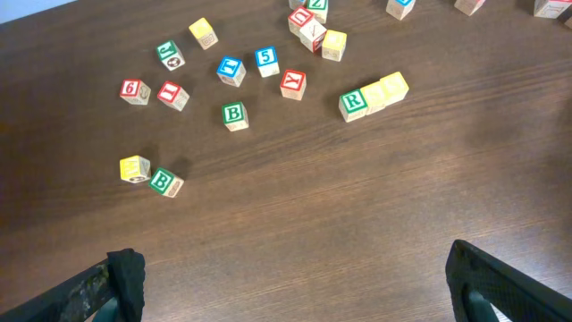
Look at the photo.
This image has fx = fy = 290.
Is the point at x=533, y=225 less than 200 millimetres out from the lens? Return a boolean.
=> False
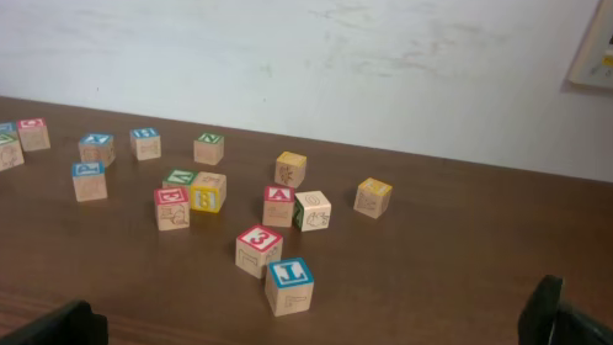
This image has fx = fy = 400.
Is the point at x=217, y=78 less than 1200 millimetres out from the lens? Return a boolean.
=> True
